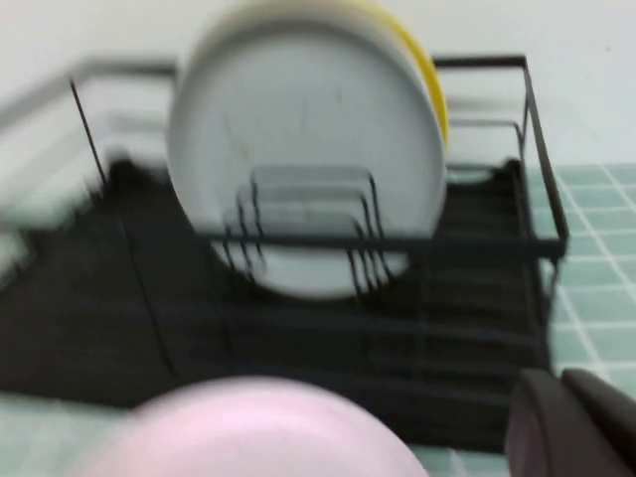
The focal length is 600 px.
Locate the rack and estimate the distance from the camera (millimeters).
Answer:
(476, 298), 425 millimeters

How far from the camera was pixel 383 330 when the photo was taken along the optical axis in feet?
1.335

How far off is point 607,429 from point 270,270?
378mm

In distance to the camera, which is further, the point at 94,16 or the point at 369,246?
the point at 94,16

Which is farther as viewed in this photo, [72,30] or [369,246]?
[72,30]

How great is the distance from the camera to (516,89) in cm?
55.8

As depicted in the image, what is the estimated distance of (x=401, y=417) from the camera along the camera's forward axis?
1.133ft

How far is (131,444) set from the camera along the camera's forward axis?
337mm

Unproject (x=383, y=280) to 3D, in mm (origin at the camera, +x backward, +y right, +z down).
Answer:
(-444, 54, 26)

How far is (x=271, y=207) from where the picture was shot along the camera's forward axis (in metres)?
0.448

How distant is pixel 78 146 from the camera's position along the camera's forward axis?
66.5cm

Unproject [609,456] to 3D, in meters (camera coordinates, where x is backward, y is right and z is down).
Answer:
(-0.082, 0.041, 0.029)

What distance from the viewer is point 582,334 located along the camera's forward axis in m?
0.402

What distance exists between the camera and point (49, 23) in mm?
589

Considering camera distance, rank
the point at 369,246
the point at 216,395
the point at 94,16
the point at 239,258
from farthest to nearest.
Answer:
the point at 94,16 > the point at 239,258 > the point at 216,395 > the point at 369,246

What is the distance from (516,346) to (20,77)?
1.791 ft

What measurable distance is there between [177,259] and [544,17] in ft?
1.249

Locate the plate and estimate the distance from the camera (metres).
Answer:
[303,148], 0.425 metres

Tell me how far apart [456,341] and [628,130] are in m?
0.327
